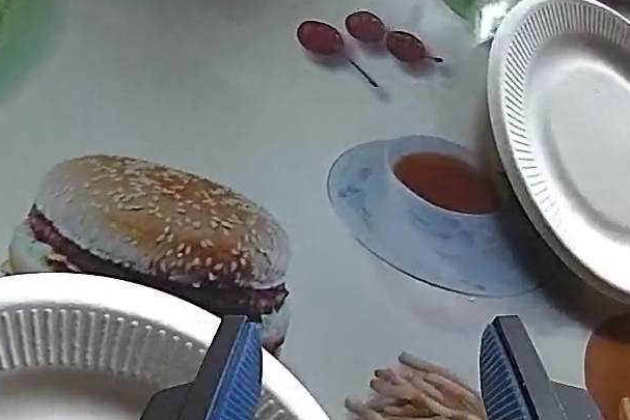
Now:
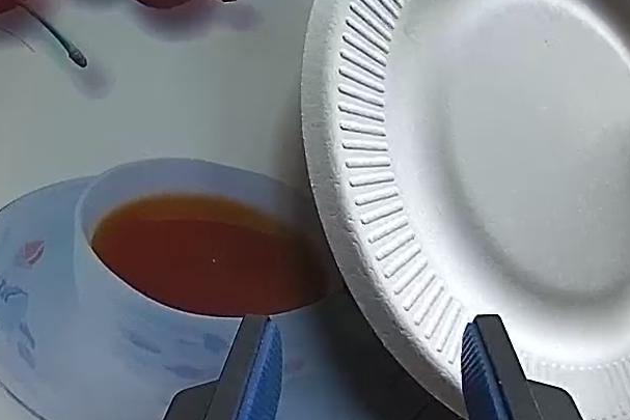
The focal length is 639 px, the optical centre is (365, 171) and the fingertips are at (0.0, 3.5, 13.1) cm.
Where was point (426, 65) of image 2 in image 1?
[538, 98]
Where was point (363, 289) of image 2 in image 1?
[531, 210]
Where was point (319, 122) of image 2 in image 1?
[500, 121]
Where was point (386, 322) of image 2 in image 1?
[544, 226]
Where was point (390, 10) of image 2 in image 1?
[522, 71]
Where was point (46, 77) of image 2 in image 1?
[358, 90]
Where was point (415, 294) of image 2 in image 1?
[551, 210]
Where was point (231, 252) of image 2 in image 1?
[459, 183]
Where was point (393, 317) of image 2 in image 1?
[543, 216]
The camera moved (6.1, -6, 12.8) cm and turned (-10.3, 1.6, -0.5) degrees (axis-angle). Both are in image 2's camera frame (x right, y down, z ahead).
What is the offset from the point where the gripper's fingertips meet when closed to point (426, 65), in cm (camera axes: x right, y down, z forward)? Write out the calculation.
Match in image 1: (538, 98)
Lens distortion: too large to triangulate
Estimated depth ≈ 16.8 cm
Right of the camera = (x - centre x) * depth / focal length = (426 - 365) * 16.8 / 639 = 1.6 cm
Down from the camera = (y - centre y) * depth / focal length = (65 - 171) * 16.8 / 639 = -2.8 cm
From the fingertips = (right, down, depth) - fingertips = (1.6, -2.8, 16.8) - (0.0, 3.5, 13.1) = (1.6, -6.3, 3.7) cm
If I closed now, would that point be between the fingertips? no
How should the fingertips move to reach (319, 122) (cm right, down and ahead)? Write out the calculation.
Match in image 1: (500, 121)
Lens distortion: small
Without the rotation = (500, 121) rotated by (10.3, -1.6, 0.5) degrees = (486, 4)
Parallax in x = 486 - 319 = 167 px
Pixels from centre = 486 - 365 = 121 px
Depth = (focal length * move right - pixels from centre * move ahead) / parallax = (639 * 6.1 - 121 * 12.8) / 167 = (3897.9 - 1548.8) / 167 = 2349.1 / 167 = 14.1 cm
Right of the camera = (x - centre x) * depth / focal length = (319 - 365) * 14.1 / 639 = -1.0 cm
Down from the camera = (y - centre y) * depth / focal length = (122 - 171) * 14.1 / 639 = -1.1 cm
From the fingertips = (right, down, depth) - fingertips = (-1.0, -1.1, 14.1) - (0.0, 3.5, 13.1) = (-1.0, -4.6, 1.0) cm
If I closed now, would that point be between the fingertips? no
